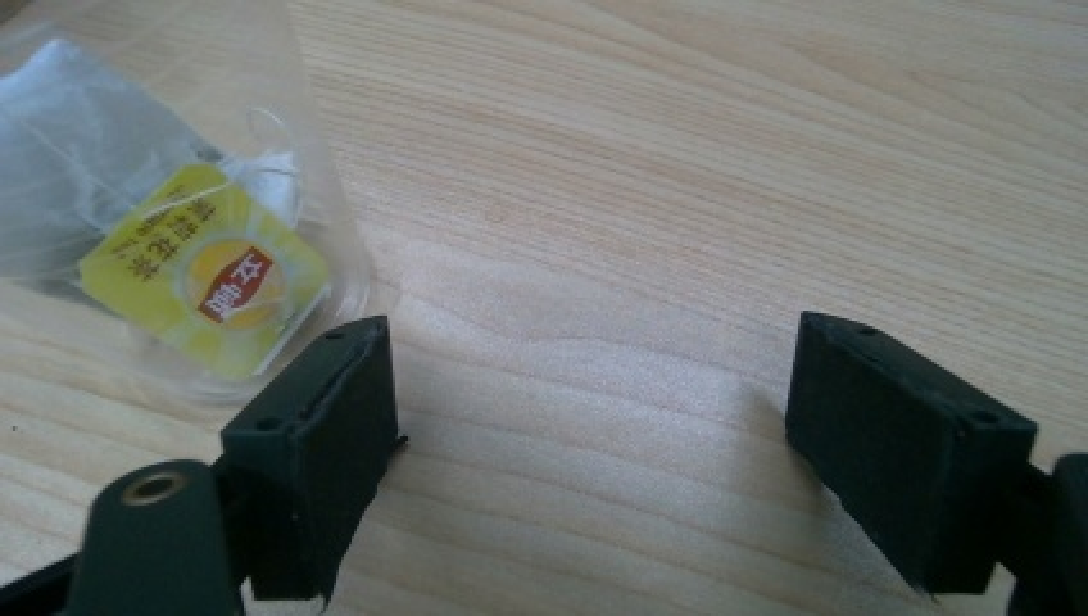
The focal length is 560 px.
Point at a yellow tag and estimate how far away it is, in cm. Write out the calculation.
Location: (201, 268)
Endpoints: (156, 334), (262, 209)
Size in pixels = sqrt((262 - 156)^2 + (334 - 209)^2) = 164 px
Physical size ≈ 2.7 cm
Depth = focal length * physical size / size in pixels = 560 * 2.7 / 164 = 9.2 cm
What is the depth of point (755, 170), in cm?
13.6
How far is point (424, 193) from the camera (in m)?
0.13
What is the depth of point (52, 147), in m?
0.08
